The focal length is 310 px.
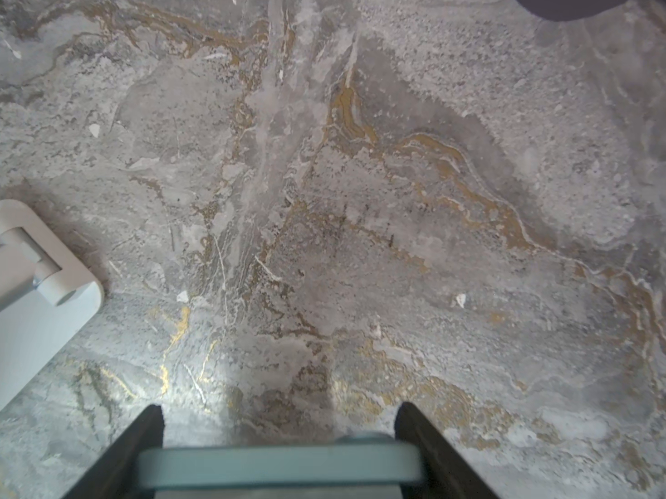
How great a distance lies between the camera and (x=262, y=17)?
13.7 cm

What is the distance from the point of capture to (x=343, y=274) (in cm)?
15.8

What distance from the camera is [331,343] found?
0.16 metres

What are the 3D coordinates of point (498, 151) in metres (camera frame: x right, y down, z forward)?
(0.079, -0.045, 0.167)

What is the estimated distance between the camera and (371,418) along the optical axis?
0.17 meters

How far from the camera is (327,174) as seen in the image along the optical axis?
15.1 cm

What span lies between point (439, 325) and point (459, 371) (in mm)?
27

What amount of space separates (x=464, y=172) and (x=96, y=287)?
0.612 ft

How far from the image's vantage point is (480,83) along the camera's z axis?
161mm

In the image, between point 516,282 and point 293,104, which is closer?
point 293,104

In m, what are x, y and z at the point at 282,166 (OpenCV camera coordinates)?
(-0.026, -0.038, 0.146)

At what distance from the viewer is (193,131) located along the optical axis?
13.6 cm

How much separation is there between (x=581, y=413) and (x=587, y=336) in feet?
0.13

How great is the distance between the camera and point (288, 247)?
5.95 inches

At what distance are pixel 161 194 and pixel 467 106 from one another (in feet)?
0.51

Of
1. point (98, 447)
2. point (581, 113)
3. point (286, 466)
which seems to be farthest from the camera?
point (581, 113)

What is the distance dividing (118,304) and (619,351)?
263 mm

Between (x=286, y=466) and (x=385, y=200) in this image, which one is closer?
(x=286, y=466)

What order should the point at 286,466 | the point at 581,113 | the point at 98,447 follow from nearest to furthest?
the point at 286,466 → the point at 98,447 → the point at 581,113

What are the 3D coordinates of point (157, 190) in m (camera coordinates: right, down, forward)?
(-0.085, -0.027, 0.135)

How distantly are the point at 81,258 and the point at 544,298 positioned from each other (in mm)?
237

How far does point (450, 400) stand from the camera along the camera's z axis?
17.8 cm

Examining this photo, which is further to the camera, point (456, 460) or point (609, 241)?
point (609, 241)
